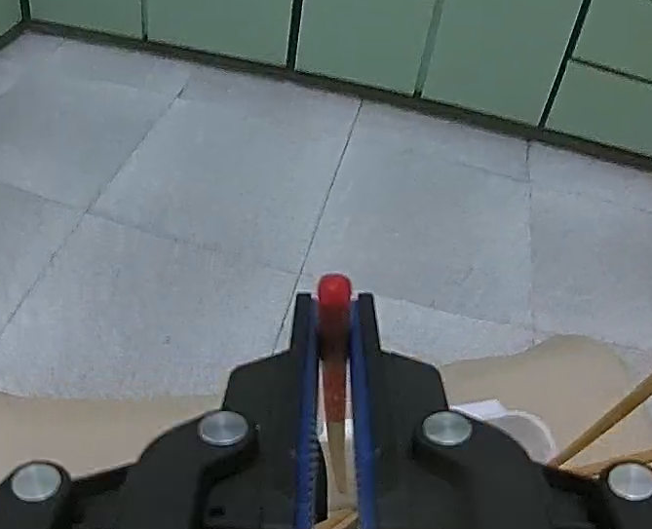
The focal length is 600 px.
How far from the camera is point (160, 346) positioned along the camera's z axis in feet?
3.487

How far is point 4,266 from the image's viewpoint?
1.118 m

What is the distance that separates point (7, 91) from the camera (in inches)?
59.36

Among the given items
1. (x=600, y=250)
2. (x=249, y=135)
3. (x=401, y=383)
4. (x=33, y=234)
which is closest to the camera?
(x=401, y=383)

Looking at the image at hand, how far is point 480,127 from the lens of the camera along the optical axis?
1.662 meters

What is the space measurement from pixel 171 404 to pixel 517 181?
128.5 cm

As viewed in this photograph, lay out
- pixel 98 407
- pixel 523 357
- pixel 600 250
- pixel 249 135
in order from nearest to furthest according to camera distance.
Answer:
1. pixel 98 407
2. pixel 523 357
3. pixel 600 250
4. pixel 249 135

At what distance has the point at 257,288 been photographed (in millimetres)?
1184

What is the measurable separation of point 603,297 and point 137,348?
3.282ft

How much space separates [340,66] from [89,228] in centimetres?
82.8

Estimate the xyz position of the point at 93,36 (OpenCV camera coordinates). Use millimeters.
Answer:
(-768, -721, 1746)

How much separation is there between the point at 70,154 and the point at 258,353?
0.719 metres

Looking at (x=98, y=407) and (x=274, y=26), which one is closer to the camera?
(x=98, y=407)

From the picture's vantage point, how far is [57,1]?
1636 millimetres

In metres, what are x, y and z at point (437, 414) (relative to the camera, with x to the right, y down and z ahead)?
(0.016, 0.022, 0.086)

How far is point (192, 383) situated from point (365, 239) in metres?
0.507

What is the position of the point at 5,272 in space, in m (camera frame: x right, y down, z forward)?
(-0.655, 0.037, 1.107)

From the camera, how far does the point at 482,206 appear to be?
1.434m

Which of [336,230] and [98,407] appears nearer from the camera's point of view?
[98,407]

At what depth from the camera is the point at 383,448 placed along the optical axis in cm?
8.5

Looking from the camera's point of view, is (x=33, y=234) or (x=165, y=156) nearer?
(x=33, y=234)

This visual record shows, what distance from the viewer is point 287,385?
97 millimetres

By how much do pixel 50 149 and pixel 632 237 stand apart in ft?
4.951
